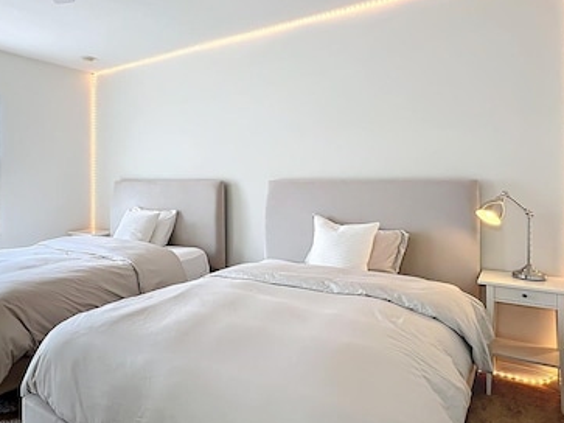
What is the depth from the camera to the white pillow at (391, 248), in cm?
289.1
